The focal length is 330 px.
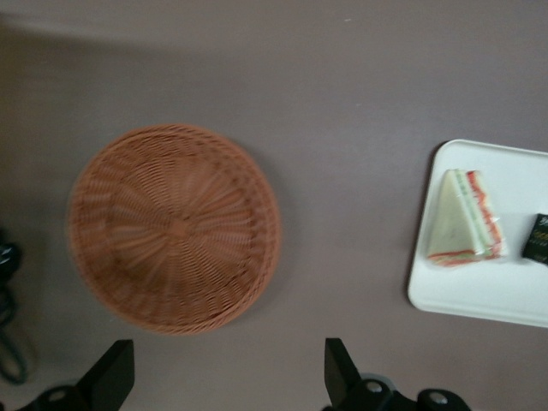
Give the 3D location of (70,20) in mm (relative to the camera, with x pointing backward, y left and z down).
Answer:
(-477, 297, -274)

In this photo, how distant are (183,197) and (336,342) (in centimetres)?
39.5

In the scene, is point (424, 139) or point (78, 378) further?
point (78, 378)

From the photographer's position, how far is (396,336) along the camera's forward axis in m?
0.53

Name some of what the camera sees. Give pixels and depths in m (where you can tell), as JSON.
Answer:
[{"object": "basket", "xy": [175, 226], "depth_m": 0.496}, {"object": "small black box", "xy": [539, 239]}, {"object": "tray", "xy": [479, 295], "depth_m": 0.521}, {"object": "sandwich", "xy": [467, 219], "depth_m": 0.447}]

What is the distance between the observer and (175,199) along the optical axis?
1.610 ft

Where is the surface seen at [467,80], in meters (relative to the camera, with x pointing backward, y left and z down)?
(-0.486, -0.281, -0.190)

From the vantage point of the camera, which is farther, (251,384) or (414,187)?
(251,384)

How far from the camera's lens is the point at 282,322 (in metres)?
0.53

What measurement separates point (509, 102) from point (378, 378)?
0.47 m

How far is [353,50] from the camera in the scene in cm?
48.1

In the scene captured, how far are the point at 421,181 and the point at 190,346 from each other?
17.53 inches

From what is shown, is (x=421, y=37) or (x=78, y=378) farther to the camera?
(x=78, y=378)

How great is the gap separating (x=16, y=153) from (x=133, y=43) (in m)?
0.24

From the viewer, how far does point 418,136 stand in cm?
49.5

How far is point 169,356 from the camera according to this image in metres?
0.53

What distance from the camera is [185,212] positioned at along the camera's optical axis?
0.49 m

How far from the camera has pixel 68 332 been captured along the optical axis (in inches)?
20.79
